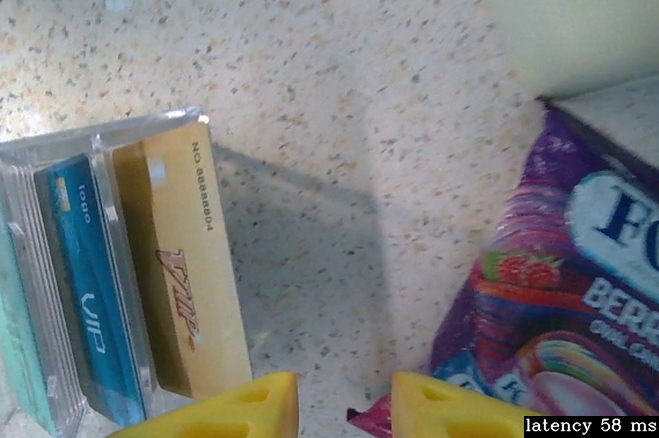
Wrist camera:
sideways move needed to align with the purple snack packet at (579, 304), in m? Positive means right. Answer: 0.086
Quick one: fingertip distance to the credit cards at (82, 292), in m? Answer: 0.105
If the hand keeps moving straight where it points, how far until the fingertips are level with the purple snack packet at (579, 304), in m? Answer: 0.067
